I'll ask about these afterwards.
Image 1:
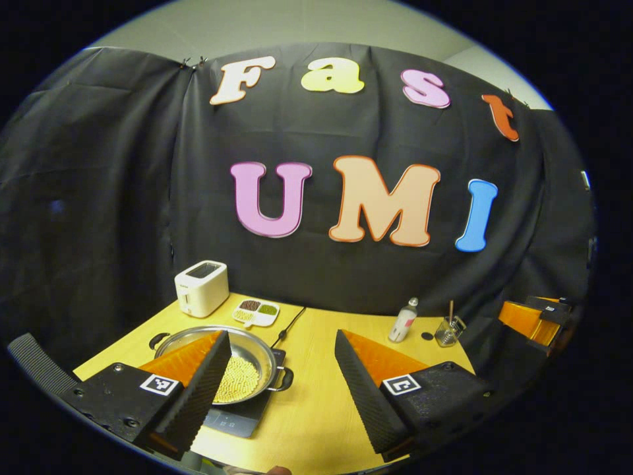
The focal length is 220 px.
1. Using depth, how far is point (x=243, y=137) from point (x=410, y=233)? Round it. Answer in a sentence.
The straight-line distance between point (x=243, y=137) and point (x=410, y=233) is 0.68 m.
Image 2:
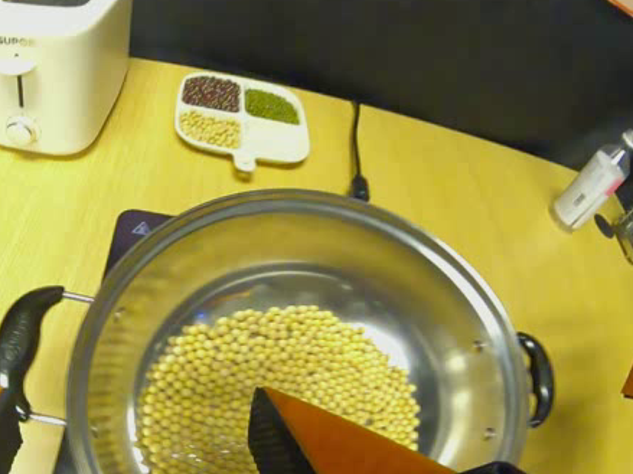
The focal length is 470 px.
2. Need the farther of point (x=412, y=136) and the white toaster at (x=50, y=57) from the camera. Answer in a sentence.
Of the pair point (x=412, y=136) and the white toaster at (x=50, y=57), the one farther out is point (x=412, y=136).
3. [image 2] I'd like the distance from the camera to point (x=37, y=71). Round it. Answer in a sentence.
Point (x=37, y=71) lies at roughly 0.31 m from the camera.
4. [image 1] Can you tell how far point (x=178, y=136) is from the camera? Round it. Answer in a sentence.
The z-distance from the camera to point (x=178, y=136) is 0.68 m.
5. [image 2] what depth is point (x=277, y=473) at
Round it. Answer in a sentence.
The camera is separated from point (x=277, y=473) by 0.12 m.
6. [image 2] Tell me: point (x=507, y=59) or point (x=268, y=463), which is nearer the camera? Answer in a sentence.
Checking point (x=507, y=59) against point (x=268, y=463), the one with less depth is point (x=268, y=463).
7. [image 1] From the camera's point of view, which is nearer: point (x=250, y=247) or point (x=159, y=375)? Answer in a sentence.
Of point (x=250, y=247) and point (x=159, y=375), the lower depth value goes to point (x=159, y=375).
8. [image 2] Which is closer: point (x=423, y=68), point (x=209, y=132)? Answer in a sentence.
Of point (x=423, y=68) and point (x=209, y=132), the shallower in depth is point (x=209, y=132).
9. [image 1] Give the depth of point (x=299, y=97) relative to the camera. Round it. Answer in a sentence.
The distance between the lens and point (x=299, y=97) is 0.57 m.
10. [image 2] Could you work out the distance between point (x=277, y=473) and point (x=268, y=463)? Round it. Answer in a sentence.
The estimated distance from point (x=268, y=463) to point (x=277, y=473) is 0.01 m.
